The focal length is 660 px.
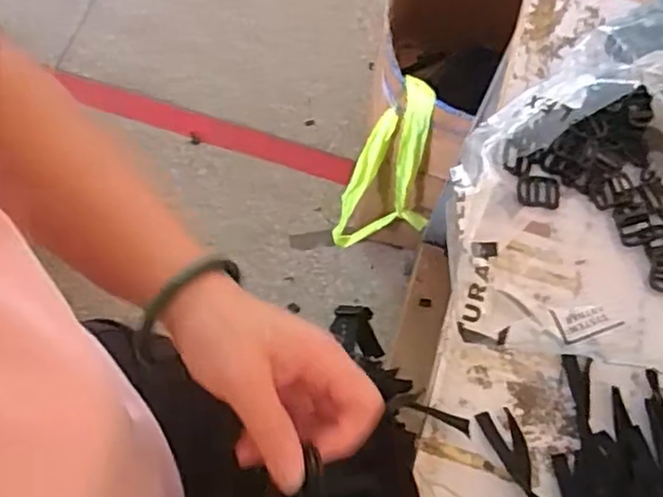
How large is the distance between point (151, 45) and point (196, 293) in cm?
121.4

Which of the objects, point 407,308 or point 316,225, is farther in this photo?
point 316,225

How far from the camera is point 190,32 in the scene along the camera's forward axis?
1.455 m

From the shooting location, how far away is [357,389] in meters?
0.344

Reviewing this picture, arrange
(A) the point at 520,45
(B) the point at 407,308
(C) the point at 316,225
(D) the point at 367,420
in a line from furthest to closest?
(C) the point at 316,225 → (B) the point at 407,308 → (A) the point at 520,45 → (D) the point at 367,420

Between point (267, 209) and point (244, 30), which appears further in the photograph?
point (244, 30)

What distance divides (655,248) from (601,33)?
190 mm

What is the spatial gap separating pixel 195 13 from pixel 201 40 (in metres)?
0.074

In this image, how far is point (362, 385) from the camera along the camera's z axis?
345 mm

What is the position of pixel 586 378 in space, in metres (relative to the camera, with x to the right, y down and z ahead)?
(0.188, 0.096, 0.482)

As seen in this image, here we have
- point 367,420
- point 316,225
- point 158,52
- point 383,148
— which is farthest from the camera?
point 158,52

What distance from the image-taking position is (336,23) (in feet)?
4.852

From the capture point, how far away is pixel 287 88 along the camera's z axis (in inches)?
55.56

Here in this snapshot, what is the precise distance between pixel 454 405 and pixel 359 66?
3.551 feet

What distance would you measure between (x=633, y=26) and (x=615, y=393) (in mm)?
307

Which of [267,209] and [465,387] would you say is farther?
[267,209]

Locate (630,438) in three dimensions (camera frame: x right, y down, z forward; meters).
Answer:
(0.207, 0.132, 0.454)

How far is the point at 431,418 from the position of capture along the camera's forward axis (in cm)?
46.7

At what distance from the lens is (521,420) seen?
0.475m

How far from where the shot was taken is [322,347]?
0.344m

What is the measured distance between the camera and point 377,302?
4.155ft

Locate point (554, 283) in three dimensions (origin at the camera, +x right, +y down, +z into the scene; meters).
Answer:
(0.174, 0.027, 0.511)

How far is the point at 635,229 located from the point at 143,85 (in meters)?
1.137
